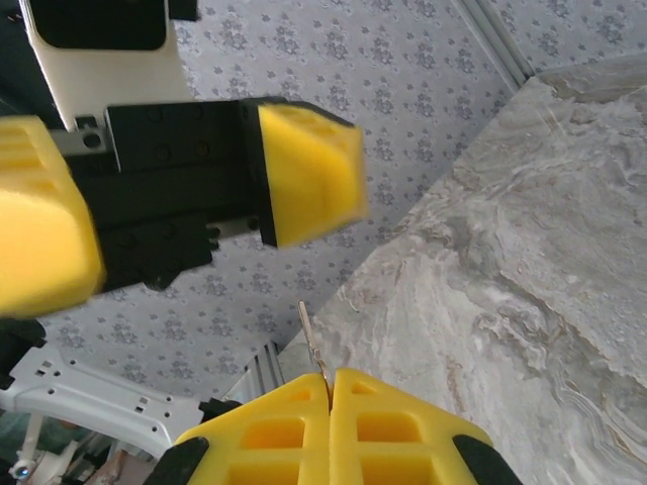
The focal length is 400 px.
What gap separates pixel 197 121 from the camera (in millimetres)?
128

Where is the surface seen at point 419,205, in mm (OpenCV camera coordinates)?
(169, -66, 715)

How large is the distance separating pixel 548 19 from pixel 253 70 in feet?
1.601

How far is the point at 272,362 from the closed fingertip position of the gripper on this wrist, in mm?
664

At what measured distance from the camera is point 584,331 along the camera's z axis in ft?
1.171

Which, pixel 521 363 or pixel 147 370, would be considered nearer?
pixel 521 363

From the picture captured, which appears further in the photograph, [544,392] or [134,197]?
[544,392]

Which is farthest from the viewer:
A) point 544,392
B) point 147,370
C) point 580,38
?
point 147,370

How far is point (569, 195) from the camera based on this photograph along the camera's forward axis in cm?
47.3

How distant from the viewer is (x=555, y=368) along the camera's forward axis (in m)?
0.355

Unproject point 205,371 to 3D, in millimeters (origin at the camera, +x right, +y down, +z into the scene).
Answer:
(-231, 249, 757)

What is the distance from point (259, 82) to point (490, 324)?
511 mm

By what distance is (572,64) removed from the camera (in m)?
0.653

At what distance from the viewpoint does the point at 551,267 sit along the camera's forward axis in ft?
1.401

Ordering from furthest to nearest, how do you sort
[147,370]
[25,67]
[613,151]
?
[147,370]
[613,151]
[25,67]

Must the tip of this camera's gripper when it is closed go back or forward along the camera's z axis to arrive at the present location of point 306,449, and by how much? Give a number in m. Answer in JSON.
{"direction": "back", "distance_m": 0.033}

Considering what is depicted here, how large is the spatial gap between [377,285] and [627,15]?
51.5 centimetres

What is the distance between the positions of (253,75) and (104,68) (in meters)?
0.570

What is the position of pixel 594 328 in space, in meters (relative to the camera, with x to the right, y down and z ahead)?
(0.243, 0.078, 0.352)

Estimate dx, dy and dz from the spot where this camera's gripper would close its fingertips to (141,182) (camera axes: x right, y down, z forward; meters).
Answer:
(-0.058, -0.054, 0.029)

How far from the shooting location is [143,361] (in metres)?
0.719

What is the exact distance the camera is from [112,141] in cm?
11.7

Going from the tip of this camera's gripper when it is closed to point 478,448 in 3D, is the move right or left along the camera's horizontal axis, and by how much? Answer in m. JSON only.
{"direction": "right", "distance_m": 0.022}

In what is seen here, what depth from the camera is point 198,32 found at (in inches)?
24.11

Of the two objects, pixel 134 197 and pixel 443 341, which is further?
pixel 443 341

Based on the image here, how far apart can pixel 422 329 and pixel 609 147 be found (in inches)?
12.58

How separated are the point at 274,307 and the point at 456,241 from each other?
370mm
